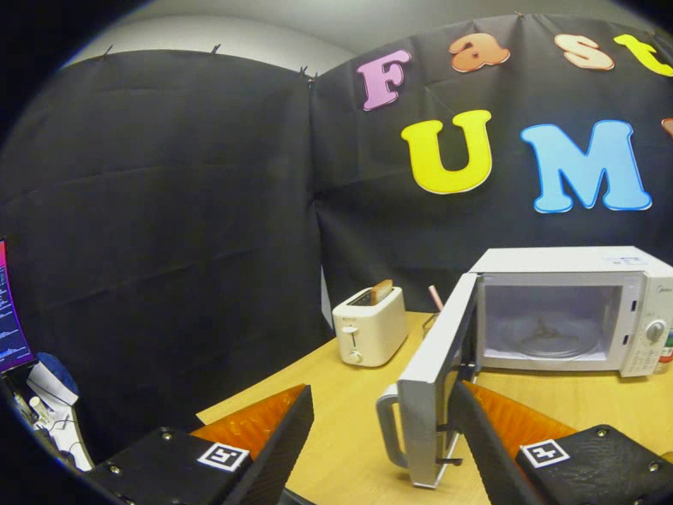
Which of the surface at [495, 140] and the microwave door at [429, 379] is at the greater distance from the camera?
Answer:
The surface at [495, 140], by depth.
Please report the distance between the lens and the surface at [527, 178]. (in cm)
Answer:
65.0 cm.
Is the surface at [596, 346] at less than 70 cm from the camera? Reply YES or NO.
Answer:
YES.
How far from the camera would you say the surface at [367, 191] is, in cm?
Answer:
Close to 104.7 cm.
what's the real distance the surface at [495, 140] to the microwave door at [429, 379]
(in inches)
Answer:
Approximately 33.0 in.
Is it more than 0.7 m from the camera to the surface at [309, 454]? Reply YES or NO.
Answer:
NO.
